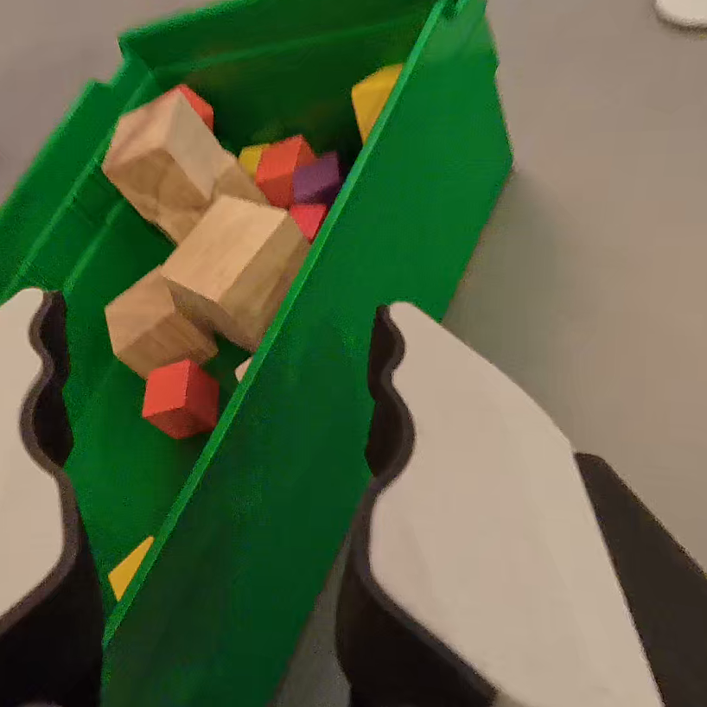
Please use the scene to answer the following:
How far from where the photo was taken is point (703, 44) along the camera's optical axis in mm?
327

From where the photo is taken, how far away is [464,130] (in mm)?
281

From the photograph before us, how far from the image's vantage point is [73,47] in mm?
716

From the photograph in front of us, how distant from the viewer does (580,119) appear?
334mm

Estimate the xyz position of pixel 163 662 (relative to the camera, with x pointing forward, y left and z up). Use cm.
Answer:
(18.6, 5.5, -8.6)

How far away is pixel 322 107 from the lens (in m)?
0.357

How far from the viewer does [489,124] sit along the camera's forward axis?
0.299m

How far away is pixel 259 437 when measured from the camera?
20.2cm

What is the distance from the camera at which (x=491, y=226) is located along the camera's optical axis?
0.323m

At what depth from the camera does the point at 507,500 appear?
3.45 inches
